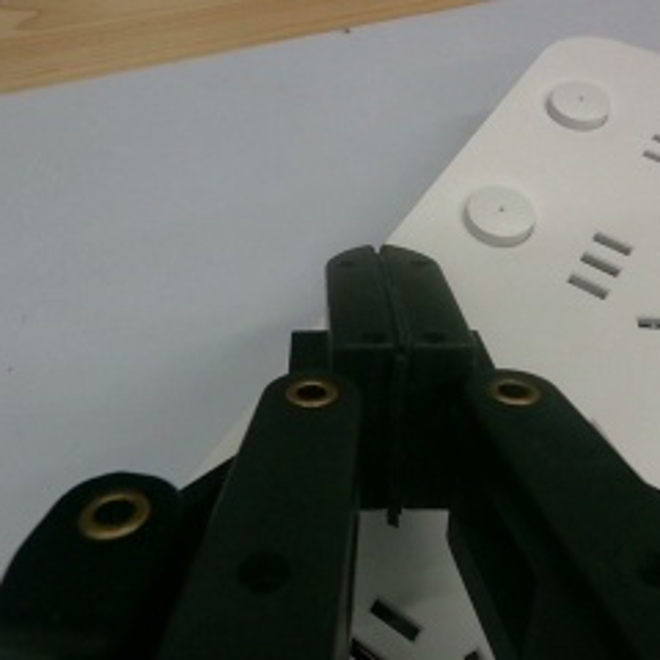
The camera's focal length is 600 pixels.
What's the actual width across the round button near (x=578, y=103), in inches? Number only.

0.6

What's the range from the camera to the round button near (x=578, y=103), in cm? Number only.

14.0

